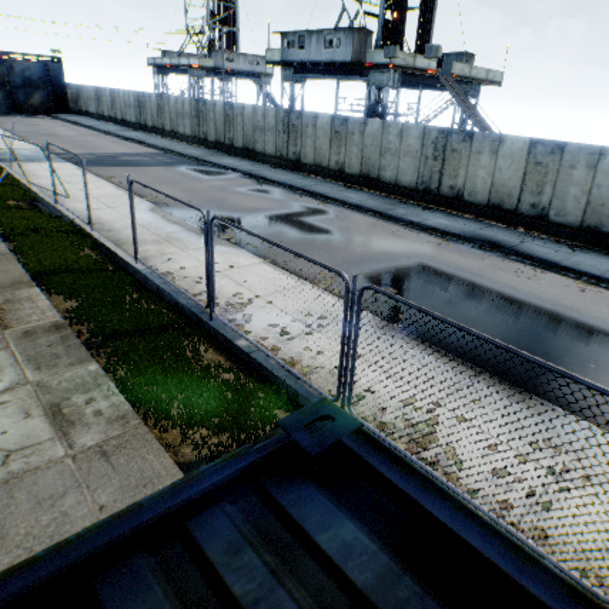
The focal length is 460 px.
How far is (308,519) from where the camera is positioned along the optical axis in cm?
166

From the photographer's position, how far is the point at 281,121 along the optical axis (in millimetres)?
26868

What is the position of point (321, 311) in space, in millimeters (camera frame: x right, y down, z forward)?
(396, 122, 9801)

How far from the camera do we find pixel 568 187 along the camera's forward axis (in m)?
15.4

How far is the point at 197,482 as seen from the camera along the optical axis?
1.66 meters

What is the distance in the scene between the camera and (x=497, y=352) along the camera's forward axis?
889cm

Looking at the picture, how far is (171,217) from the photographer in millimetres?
16004

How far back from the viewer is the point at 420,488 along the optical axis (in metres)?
1.65

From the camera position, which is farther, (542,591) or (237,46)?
(237,46)

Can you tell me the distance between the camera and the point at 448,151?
18779 millimetres

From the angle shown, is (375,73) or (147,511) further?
(375,73)

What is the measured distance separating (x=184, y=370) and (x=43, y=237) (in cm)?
848

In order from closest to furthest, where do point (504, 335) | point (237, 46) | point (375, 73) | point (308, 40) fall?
point (504, 335) → point (375, 73) → point (308, 40) → point (237, 46)

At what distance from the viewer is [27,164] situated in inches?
924

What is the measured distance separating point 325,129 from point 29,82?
144ft

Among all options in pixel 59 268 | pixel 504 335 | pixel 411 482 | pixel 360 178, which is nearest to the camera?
pixel 411 482

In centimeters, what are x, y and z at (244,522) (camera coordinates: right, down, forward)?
(-20, 75, 166)

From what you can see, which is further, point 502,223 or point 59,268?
point 502,223

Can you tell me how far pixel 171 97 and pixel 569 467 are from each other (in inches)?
1526

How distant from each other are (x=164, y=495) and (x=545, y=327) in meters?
10.3

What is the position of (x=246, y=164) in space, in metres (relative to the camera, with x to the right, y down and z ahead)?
(-3.52, -8.68, 27.95)

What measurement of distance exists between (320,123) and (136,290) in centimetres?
1711

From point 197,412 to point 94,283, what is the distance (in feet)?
18.0
